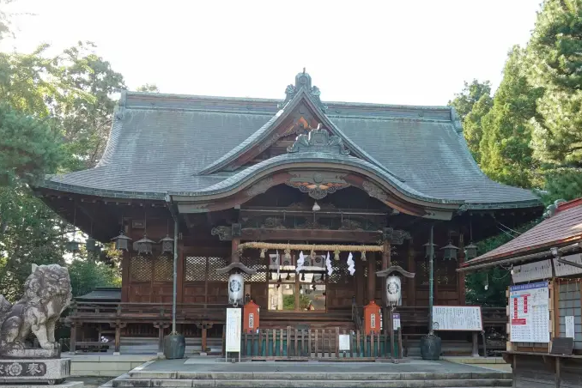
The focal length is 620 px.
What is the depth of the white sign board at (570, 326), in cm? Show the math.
Edges: (569, 315), (569, 337)
Real size ≈ 35.5 cm
Apparent size = 337 − 315 = 22 px
Depth = focal length × real size / apparent size = 620 × 35.5 / 22 = 1000.5 cm
